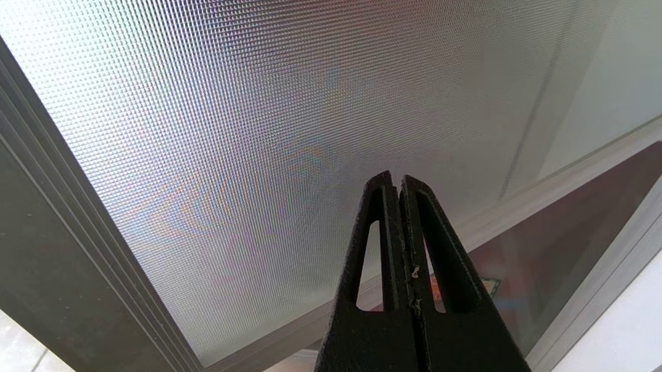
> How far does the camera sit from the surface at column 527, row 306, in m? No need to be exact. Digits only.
0.73
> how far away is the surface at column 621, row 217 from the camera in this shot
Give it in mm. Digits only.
537
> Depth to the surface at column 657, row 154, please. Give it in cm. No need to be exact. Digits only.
46
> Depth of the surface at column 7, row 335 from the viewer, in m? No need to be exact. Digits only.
1.27
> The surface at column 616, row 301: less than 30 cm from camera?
No
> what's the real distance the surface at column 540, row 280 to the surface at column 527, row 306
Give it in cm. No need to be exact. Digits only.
9
